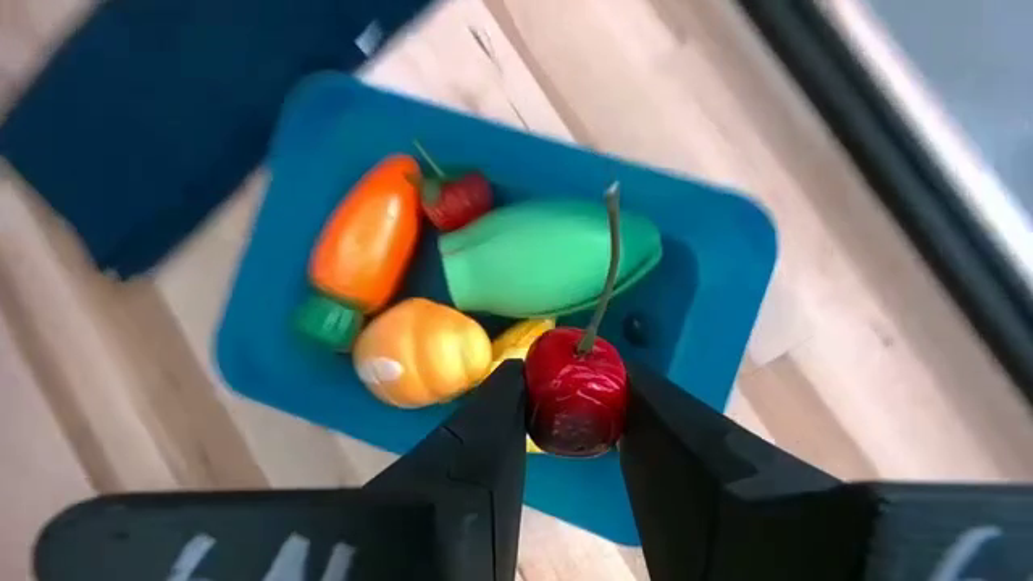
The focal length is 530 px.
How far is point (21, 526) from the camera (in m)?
0.281
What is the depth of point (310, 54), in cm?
26.4
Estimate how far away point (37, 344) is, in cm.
28.4
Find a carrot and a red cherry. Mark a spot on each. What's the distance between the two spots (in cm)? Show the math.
Carrot: at (370, 238), depth ~ 22.7 cm
Red cherry: at (575, 392), depth ~ 9.0 cm
Offset in the image plane ~ 8.7 cm
Depth offset = 22.7 - 9.0 = 13.7 cm
Distance = sqrt(offset in the image plane**2 + depth offset**2) = sqrt(8.7**2 + 13.7**2) = 16.2 cm
